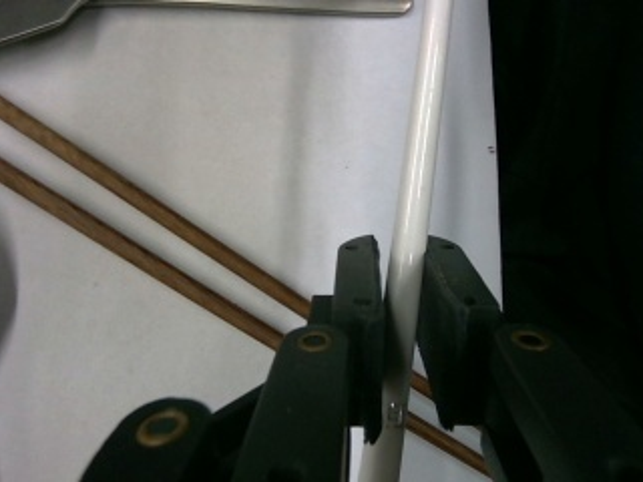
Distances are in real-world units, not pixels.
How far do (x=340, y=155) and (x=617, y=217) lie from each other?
139 mm

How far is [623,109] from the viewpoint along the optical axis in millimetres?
194

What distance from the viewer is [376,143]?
0.16 meters

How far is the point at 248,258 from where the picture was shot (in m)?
0.16

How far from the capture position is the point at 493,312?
0.241 feet

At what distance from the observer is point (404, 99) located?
162 mm

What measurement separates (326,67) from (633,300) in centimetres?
16.9

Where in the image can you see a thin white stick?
[416,163]

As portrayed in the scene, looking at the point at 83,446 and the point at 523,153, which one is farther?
the point at 523,153

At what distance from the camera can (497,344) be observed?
0.07 metres

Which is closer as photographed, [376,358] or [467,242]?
[376,358]

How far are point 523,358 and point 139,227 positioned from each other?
0.447ft

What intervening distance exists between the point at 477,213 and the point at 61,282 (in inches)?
5.85

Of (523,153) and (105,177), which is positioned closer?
(105,177)

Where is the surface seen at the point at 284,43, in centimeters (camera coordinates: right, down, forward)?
(-1.4, -7.5, 16.6)

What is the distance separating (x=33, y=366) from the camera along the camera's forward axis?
15.5cm

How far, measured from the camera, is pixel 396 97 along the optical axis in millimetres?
162

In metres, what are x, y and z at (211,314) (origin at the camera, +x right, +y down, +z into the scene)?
(-0.037, 0.025, 0.155)
